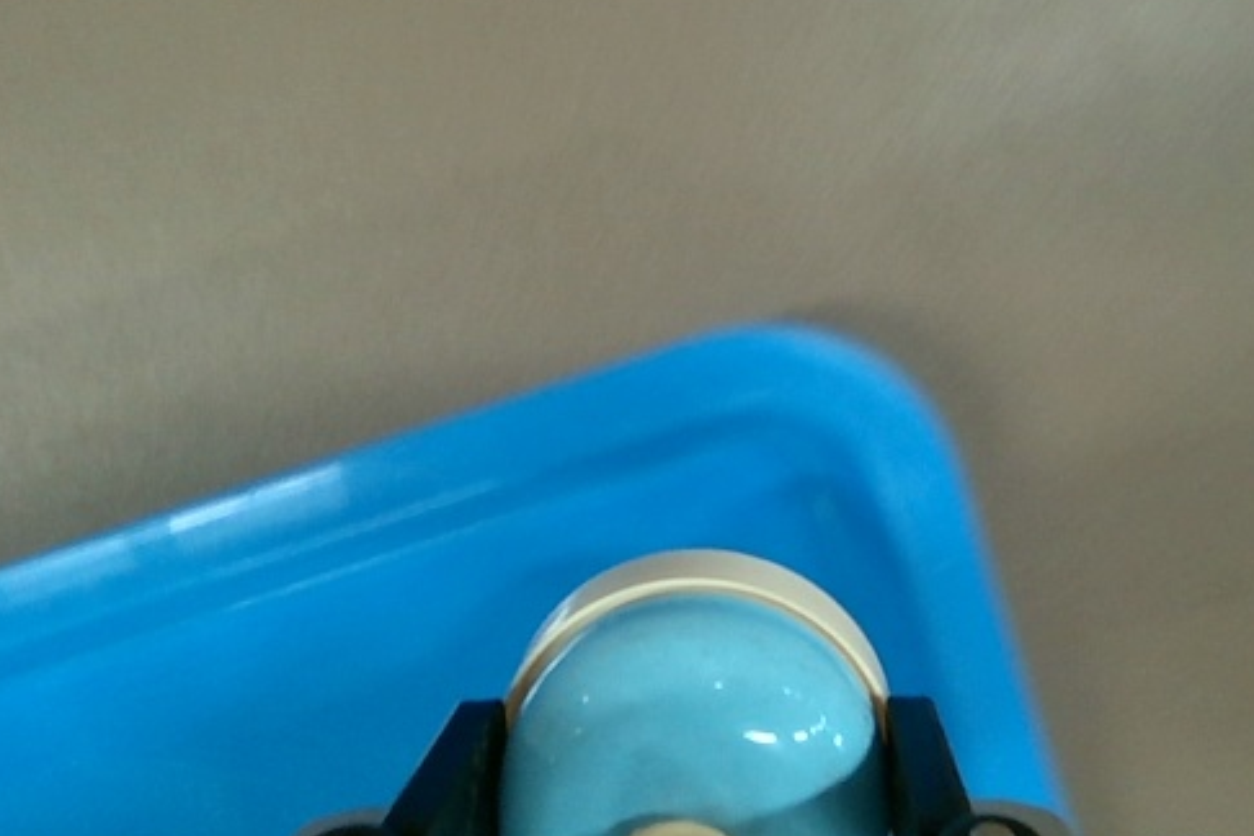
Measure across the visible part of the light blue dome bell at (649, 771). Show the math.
Physical size ≈ 5.3 cm
Edges: (504, 771), (883, 771)
Apparent size = 883 − 504 = 379 px
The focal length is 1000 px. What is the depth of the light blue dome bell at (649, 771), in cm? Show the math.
Depth = focal length × physical size ÷ apparent size = 1000 × 5.3 ÷ 379 = 14.0 cm
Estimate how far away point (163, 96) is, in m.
0.20
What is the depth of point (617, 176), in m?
0.20
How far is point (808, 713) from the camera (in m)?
0.14
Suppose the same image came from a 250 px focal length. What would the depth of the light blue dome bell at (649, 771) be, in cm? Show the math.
Depth = focal length × physical size ÷ apparent size = 250 × 5.3 ÷ 379 = 3.5 cm
